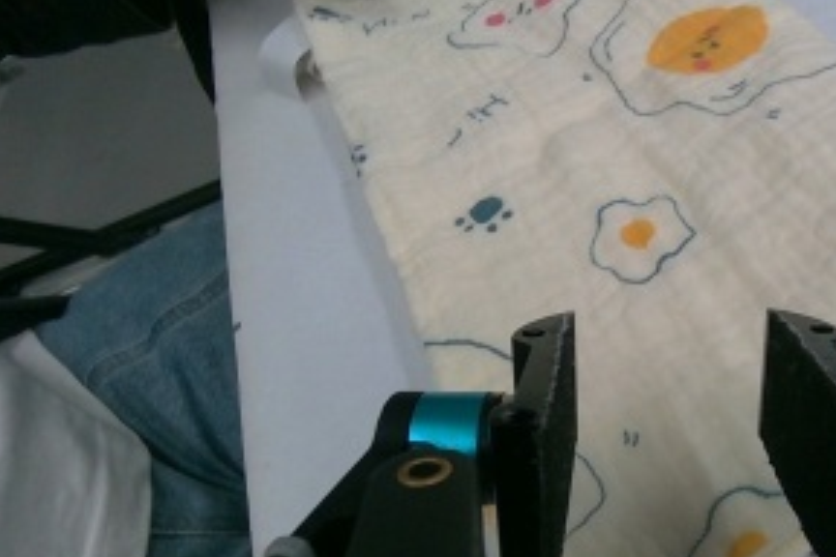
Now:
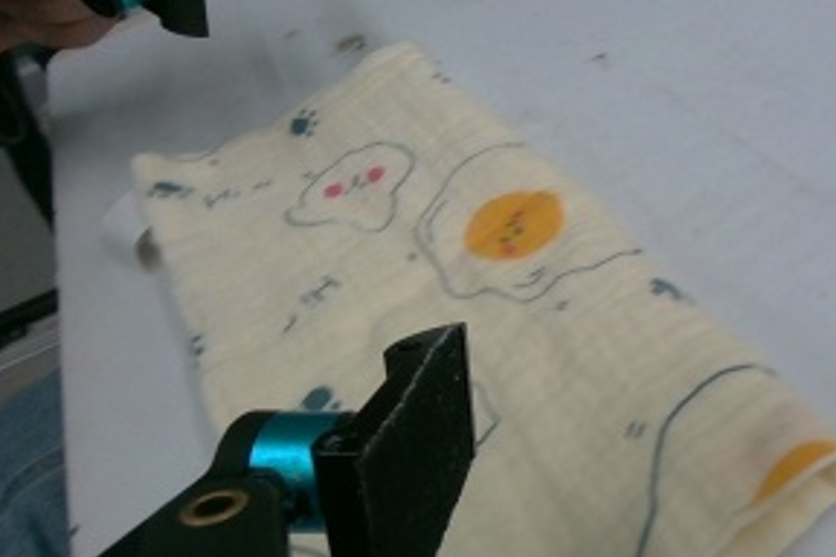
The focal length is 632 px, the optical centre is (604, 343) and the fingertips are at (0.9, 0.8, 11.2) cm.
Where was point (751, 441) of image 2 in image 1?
out of view
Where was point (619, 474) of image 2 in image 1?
out of view
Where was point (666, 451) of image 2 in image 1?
out of view
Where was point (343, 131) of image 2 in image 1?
out of view
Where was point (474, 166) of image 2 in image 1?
out of view
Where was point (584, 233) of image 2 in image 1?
[796, 43]
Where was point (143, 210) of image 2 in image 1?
[304, 30]
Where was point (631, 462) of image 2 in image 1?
out of view
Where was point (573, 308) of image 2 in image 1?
[786, 117]
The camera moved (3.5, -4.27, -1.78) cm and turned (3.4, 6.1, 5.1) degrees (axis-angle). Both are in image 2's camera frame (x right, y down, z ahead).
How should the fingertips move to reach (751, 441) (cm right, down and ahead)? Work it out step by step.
Match in image 1: out of view, so can't triangulate
Estimated depth ≈ 14.9 cm
Right of the camera = (x - centre x) × depth / focal length = (751 - 604) × 14.9 / 632 = 3.5 cm
Down from the camera = (y - centre y) × depth / focal length = (441 - 343) × 14.9 / 632 = 2.3 cm
From the fingertips = (right, down, depth) - fingertips = (3.5, 2.3, 14.9) - (0.9, 0.8, 11.2) = (2.6, 1.5, 3.7) cm
Between the fingers? no
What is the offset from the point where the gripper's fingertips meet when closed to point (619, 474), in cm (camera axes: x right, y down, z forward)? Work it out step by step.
Match in image 1: out of view, so can't triangulate
Estimated depth ≈ 16.3 cm
Right of the camera = (x - centre x) × depth / focal length = (619 - 604) × 16.3 / 632 = 0.4 cm
Down from the camera = (y - centre y) × depth / focal length = (474 - 343) × 16.3 / 632 = 3.4 cm
From the fingertips = (right, down, depth) - fingertips = (0.4, 3.4, 16.3) - (0.9, 0.8, 11.2) = (-0.5, 2.6, 5.1) cm
Between the fingers? no
